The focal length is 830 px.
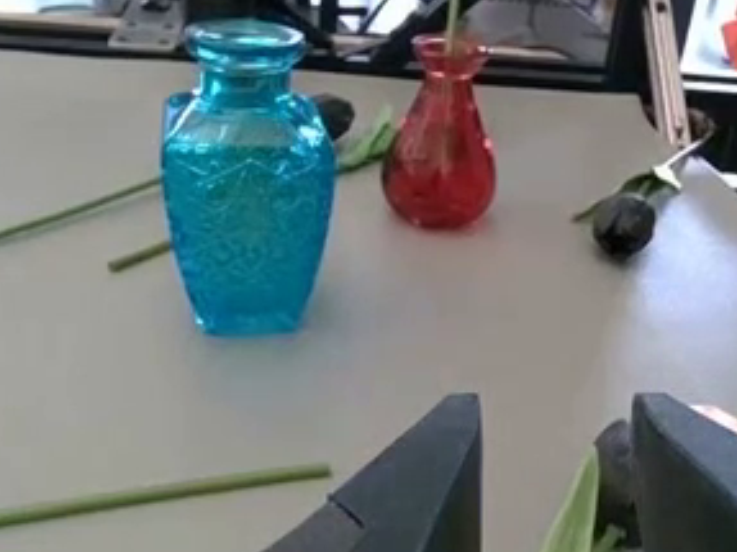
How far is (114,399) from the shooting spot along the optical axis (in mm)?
341

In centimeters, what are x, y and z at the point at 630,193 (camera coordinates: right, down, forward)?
(15.6, -4.9, 48.3)

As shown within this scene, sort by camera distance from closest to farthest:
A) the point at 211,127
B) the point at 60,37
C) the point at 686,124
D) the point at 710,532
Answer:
the point at 710,532, the point at 211,127, the point at 686,124, the point at 60,37

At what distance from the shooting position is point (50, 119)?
0.595 meters

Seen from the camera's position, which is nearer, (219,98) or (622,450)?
(622,450)

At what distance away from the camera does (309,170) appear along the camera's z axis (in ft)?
1.121

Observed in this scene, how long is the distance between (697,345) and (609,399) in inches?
2.87

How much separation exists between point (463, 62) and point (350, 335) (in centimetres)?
17.4

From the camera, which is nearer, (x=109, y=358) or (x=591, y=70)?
(x=109, y=358)

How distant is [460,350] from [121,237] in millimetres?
193

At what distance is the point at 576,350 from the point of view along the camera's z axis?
386 mm

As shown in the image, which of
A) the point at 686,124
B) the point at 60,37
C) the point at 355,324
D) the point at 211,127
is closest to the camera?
the point at 211,127

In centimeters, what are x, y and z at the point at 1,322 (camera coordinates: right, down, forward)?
(-15.6, 2.0, 38.1)

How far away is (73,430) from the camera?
0.323 metres

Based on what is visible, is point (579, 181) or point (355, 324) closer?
point (355, 324)

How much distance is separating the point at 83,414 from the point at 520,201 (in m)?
0.308

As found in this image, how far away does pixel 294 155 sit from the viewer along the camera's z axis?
338mm

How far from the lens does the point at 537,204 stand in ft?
1.752

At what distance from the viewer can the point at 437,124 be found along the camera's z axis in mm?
470

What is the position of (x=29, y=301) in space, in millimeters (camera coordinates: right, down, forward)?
(-150, 12, 396)

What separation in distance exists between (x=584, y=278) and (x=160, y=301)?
8.63 inches

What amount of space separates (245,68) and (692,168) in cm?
40.6

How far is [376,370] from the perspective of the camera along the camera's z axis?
36.5 cm
